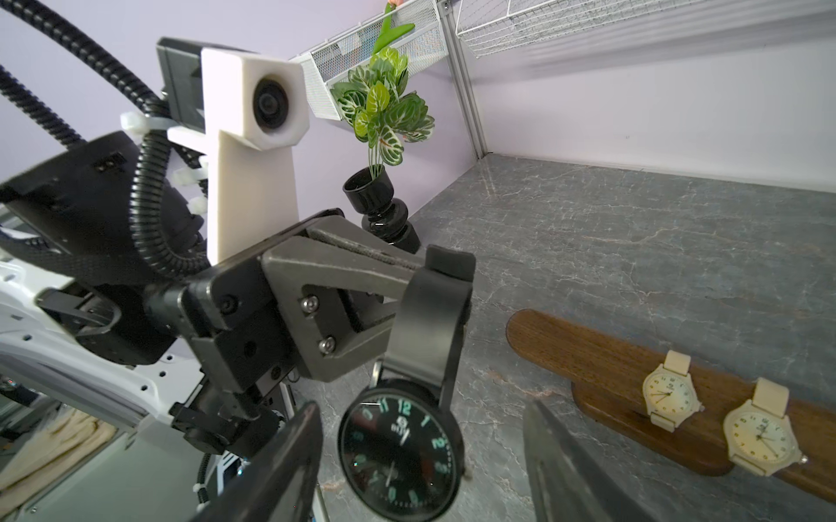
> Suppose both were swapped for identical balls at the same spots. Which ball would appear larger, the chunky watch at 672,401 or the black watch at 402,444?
The black watch
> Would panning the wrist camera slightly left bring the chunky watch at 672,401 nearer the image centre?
No
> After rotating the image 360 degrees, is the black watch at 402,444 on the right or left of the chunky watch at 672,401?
Left
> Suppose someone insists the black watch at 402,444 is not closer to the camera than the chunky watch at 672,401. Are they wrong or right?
Wrong
